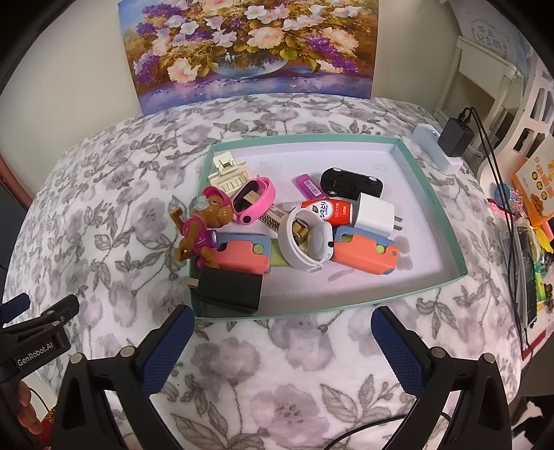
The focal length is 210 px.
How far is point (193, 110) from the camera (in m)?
0.39
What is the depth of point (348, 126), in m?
0.33
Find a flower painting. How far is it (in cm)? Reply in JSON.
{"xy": [225, 66], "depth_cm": 34.3}
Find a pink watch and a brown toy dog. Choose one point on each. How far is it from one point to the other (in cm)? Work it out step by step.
Pink watch: pixel (247, 213), depth ≈ 20.8 cm
Brown toy dog: pixel (212, 211), depth ≈ 18.7 cm
Gap across the image ≈ 2.9 cm
Depth gap = 20.8 − 18.7 = 2.1 cm
Distance = √(gap across the image² + depth gap²) = √(2.9² + 2.1²) = 3.6 cm
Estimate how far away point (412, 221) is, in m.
0.24
